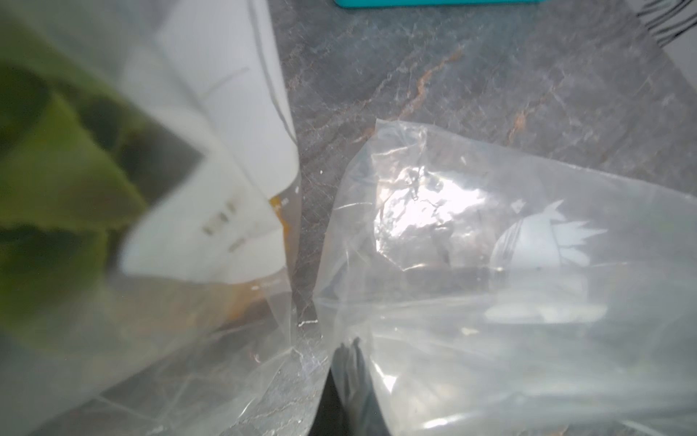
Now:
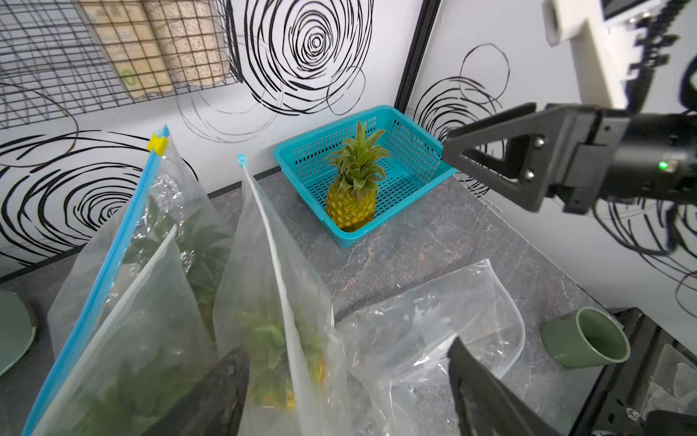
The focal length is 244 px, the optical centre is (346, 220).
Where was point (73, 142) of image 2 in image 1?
out of view
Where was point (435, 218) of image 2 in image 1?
[564, 59]
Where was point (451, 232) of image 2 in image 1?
[589, 91]
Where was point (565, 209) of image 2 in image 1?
moved
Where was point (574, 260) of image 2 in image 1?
out of view
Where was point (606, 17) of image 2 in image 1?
out of view
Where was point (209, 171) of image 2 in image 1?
out of view
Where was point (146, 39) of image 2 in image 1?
out of view
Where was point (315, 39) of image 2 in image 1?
out of view
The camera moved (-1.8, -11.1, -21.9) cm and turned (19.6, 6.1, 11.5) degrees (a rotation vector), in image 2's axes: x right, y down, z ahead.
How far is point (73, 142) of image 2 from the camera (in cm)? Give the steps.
Same point in image 1: out of view, so can't triangulate
Depth ≈ 37.5 cm
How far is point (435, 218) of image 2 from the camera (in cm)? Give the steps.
Same point in image 1: (564, 59)
Lens distortion: small, but non-square pixels can throw off triangulation
Depth ≈ 59.0 cm
